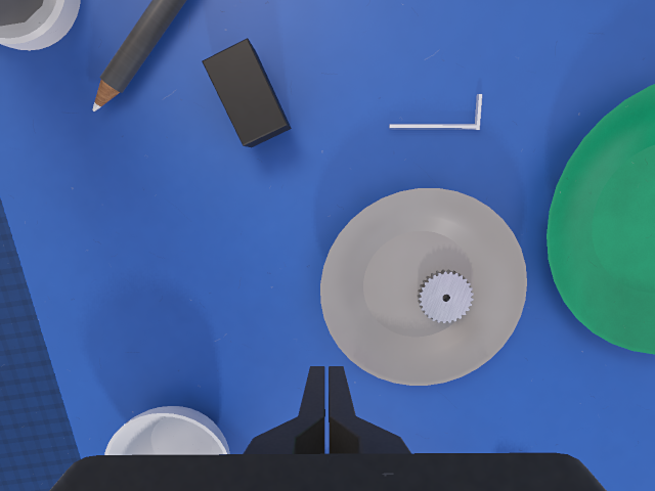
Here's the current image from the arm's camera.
what depth is the gear seen at column 442, row 287 at
I need it in centimeters. Tell me briefly.
=> 33.6 cm or so.
What's the distance from my viewpoint to the spot at column 190, row 43 in centimeters? Tell me briefly.
=> 30.7 cm, roughly.
what is distance of the plate seen at column 393, row 275 to the camera
I need it in centimeters. Answer in a sentence.
=> The plate seen at column 393, row 275 sits about 34.1 cm away.
please estimate depth for the bowl seen at column 168, row 434
I need it in centimeters. Tell me briefly.
=> Roughly 37.0 cm from the viewpoint.
Estimate depth: the marker seen at column 136, row 48. I need it in centimeters. Tell me briefly.
=> 29.2 cm or so.
Quick one: depth of the hex key seen at column 444, row 126 in centimeters? Answer in a sentence.
=> It's roughly 31.7 cm from the lens.
